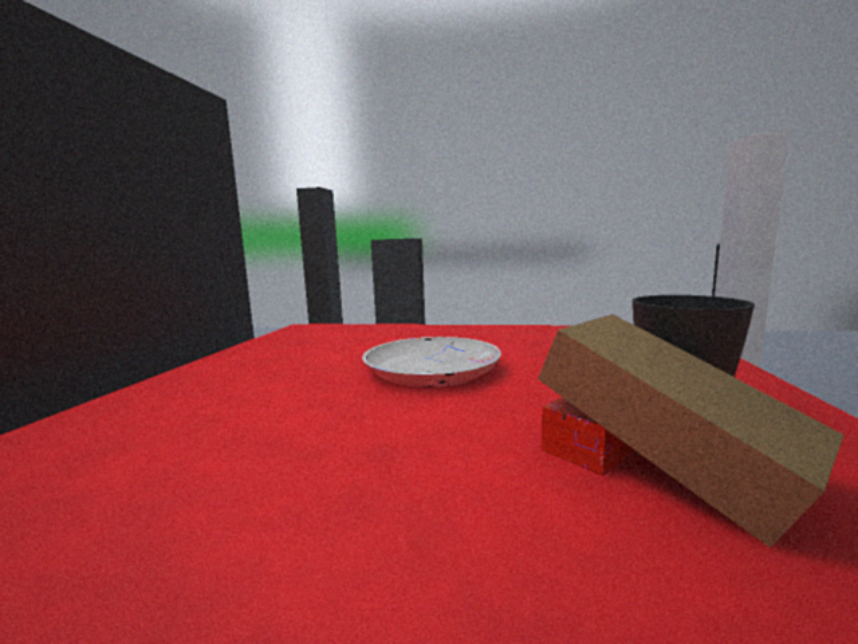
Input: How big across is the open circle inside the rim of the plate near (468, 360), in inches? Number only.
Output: 7.2
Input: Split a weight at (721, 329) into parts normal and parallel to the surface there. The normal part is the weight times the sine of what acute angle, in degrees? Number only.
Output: 6
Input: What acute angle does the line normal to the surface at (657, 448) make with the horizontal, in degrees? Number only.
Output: 0
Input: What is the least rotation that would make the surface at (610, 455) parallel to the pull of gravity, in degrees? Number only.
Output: 0
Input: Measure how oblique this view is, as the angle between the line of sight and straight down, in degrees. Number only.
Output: 79
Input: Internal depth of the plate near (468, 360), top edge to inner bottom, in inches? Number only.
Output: 0.7
